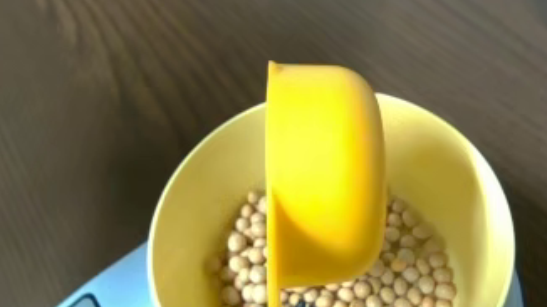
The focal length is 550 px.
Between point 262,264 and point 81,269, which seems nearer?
point 262,264

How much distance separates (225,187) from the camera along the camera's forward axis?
21.7 centimetres

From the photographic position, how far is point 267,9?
38.6 cm

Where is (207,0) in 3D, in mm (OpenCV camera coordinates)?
(-49, -112, 403)

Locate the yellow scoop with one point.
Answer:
(321, 175)

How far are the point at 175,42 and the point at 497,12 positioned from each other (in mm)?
212

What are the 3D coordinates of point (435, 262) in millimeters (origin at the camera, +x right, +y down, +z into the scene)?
(61, 41, 204)

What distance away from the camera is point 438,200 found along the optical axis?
203 millimetres

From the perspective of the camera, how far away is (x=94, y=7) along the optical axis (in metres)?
0.42

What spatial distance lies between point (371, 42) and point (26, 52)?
25.3 cm

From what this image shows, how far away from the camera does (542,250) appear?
248 millimetres

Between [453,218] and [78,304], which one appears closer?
[453,218]

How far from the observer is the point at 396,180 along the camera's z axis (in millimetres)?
215

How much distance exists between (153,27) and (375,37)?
15.9 cm

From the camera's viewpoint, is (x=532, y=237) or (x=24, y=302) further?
(x=24, y=302)

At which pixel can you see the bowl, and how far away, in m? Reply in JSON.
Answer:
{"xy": [484, 215], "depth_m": 0.179}

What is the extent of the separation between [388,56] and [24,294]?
249mm

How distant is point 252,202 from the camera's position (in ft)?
0.74

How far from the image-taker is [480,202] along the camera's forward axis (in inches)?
7.07
